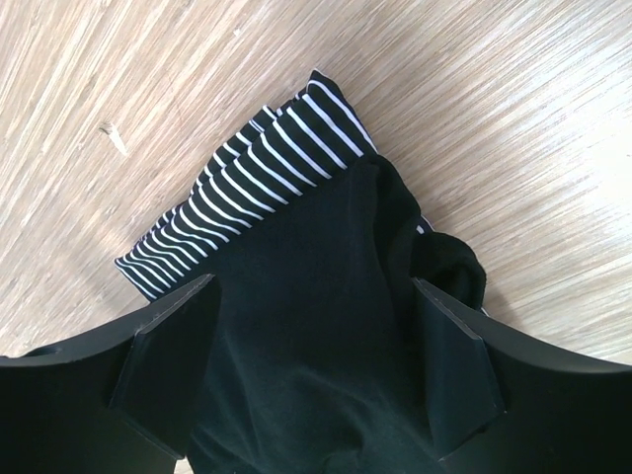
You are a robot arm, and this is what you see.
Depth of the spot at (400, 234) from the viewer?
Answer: 0.166 m
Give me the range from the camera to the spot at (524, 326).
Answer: 0.209 m
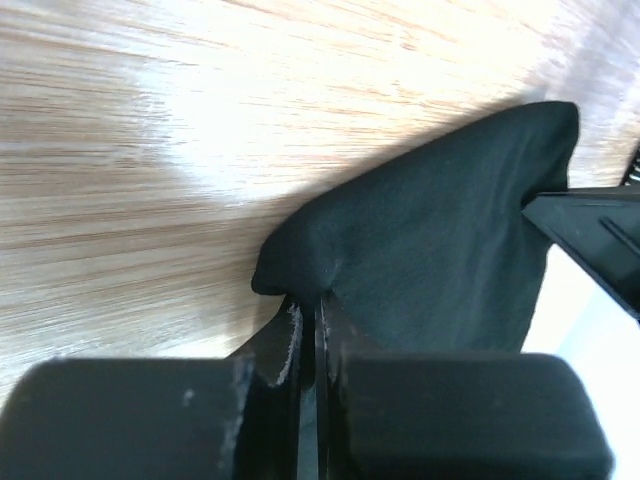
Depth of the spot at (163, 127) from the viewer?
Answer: 0.094 m
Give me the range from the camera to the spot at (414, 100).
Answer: 0.145 m
